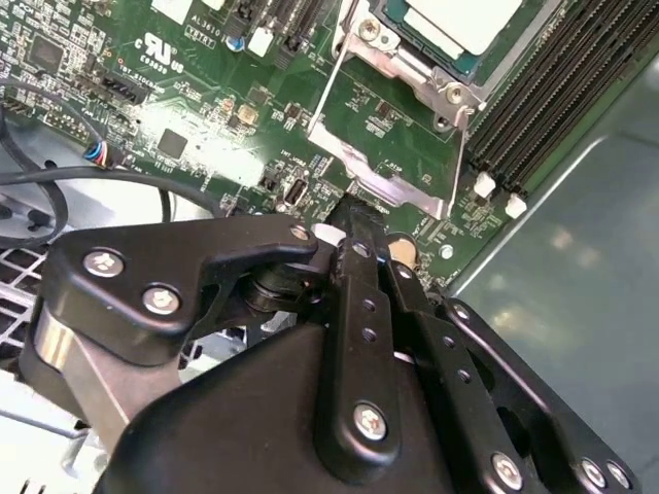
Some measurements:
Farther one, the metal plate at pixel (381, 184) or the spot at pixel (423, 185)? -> the spot at pixel (423, 185)
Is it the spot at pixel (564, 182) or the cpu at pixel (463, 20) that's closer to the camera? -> the cpu at pixel (463, 20)
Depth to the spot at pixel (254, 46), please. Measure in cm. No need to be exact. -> 15 cm
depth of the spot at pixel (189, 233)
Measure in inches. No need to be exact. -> 4 in
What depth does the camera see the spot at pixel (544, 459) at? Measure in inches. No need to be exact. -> 4 in
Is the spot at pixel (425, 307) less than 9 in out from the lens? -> yes
